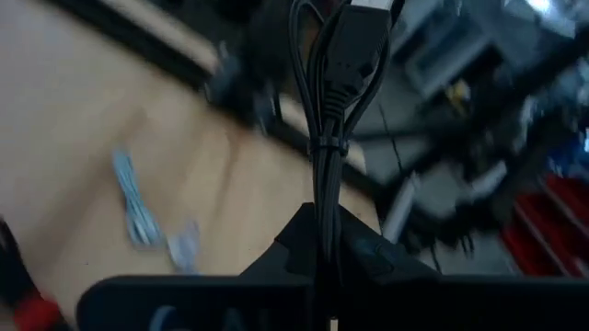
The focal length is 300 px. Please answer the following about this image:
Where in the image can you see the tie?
(328,145)

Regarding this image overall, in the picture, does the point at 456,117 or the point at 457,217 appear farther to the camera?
the point at 457,217

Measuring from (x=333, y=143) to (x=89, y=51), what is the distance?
469 mm

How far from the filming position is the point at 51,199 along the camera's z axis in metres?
0.27

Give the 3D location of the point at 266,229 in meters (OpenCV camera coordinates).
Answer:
(-0.041, 0.084, 0.408)

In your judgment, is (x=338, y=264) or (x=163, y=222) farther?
(x=163, y=222)

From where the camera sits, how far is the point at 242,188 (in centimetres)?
43.1

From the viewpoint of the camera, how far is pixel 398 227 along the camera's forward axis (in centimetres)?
58.0

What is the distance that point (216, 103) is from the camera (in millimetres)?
511

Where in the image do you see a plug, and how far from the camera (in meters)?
(354,46), 0.110 meters

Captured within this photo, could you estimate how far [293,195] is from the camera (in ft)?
1.62

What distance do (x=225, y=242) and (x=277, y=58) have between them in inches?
10.95

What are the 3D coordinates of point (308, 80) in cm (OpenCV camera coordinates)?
(0.4, -3.1, 10.6)

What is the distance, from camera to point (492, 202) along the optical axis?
0.67 m

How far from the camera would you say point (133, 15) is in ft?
1.75

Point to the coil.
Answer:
(324, 207)

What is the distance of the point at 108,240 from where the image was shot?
0.28 metres

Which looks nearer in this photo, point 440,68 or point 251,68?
point 251,68

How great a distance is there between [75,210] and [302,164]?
372 mm

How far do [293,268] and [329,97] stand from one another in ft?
0.20
